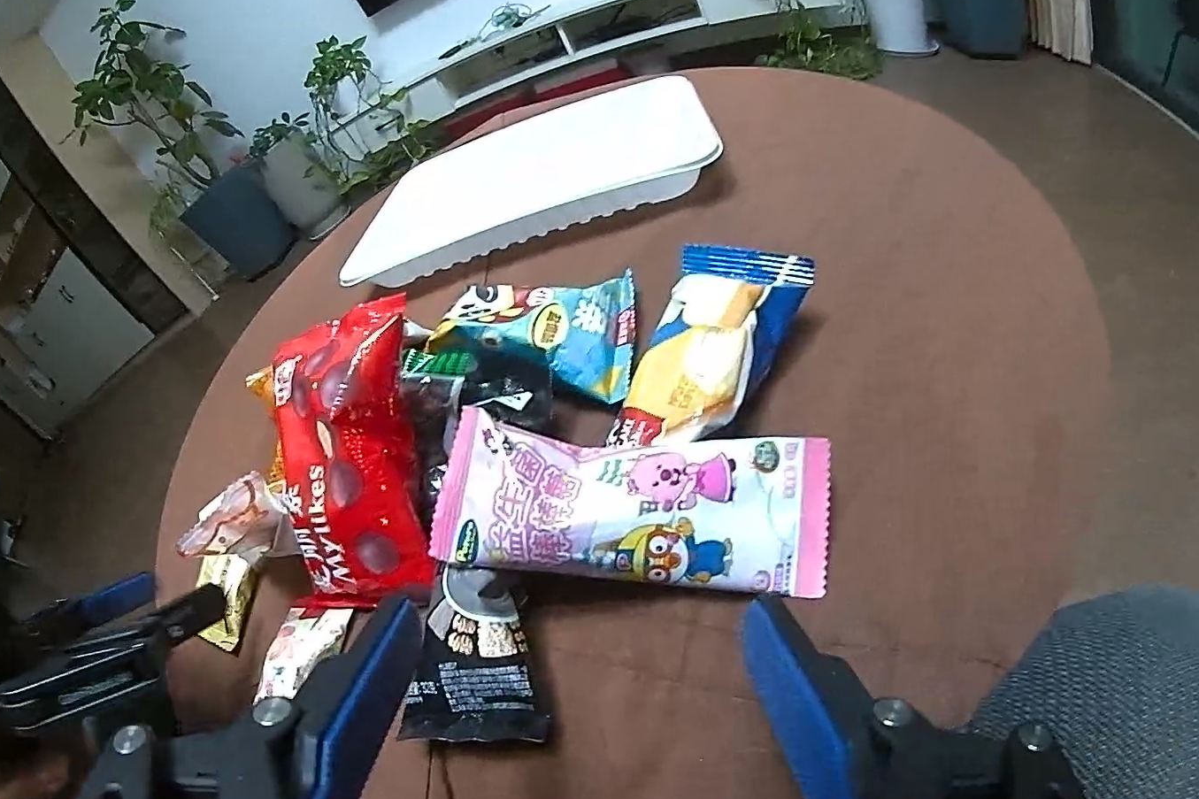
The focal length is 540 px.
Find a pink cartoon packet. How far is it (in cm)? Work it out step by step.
Location: (710, 512)
Opposite edges: (443, 484), (827, 519)
Span in pixels = sqrt((827 - 443)**2 + (519 - 484)**2) = 386 px
Real span ~ 11.7 cm
Distance = focal length * real span / span in pixels = 540 * 11.7 / 386 = 16.4 cm
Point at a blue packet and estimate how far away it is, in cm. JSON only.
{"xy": [583, 328], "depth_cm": 22.1}
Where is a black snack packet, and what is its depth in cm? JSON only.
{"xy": [470, 692], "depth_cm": 15.0}
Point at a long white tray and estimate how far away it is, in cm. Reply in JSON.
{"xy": [622, 149], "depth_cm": 36.7}
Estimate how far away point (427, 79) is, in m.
1.73
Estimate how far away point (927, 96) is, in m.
1.20
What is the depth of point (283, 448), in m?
0.19
